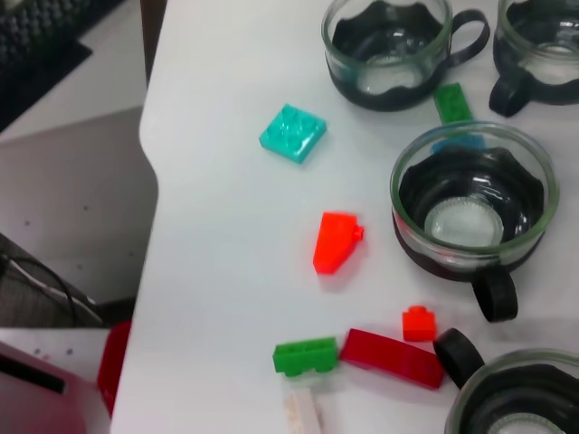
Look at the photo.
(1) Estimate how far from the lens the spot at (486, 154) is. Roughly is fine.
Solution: 29 cm
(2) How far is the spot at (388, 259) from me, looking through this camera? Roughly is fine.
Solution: 30 cm
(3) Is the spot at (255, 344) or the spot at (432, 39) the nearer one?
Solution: the spot at (255, 344)
